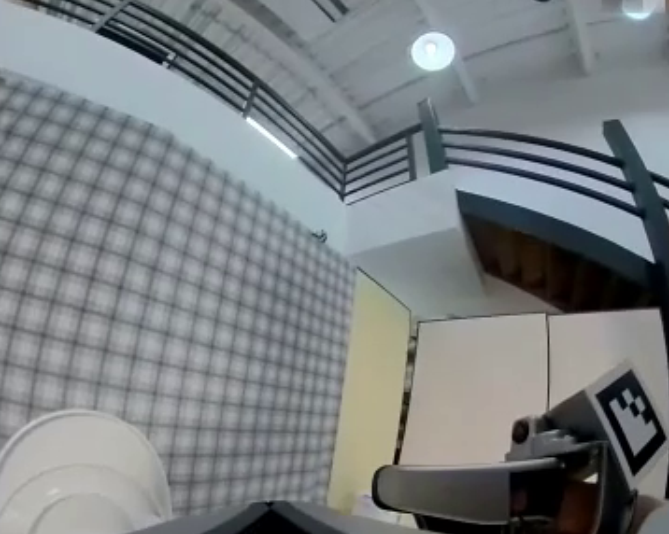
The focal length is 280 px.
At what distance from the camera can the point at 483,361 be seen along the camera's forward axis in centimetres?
174.1

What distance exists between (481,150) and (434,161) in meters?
0.417

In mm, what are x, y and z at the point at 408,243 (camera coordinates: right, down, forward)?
(630, -208, 2552)

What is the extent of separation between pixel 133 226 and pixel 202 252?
8.62 inches

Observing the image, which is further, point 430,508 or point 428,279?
point 428,279

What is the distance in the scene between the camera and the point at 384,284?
3.067 m

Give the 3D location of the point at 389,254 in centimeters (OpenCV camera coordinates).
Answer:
(49.6, -11.5, 268.3)

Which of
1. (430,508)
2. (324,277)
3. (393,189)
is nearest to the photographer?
(430,508)

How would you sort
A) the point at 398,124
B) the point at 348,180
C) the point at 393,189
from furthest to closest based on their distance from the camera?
1. the point at 398,124
2. the point at 348,180
3. the point at 393,189

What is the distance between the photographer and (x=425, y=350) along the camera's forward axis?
1.975 metres

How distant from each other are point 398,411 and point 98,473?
1.716 m

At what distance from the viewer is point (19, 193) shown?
1.452 feet

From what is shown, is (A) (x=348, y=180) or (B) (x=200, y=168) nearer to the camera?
(B) (x=200, y=168)

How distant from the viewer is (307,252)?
1.242 m

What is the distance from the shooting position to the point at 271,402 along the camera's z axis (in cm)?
88.2

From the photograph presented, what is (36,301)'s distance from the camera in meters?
0.411

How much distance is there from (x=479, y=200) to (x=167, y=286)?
8.265 feet

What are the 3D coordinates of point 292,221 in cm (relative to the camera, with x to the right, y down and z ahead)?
(-17.0, -19.5, 121.2)

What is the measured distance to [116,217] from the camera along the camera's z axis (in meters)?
0.617

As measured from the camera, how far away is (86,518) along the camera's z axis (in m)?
0.230

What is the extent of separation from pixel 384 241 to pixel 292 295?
5.478ft

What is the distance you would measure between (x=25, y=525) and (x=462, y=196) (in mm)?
3028

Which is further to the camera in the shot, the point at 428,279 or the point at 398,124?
the point at 398,124
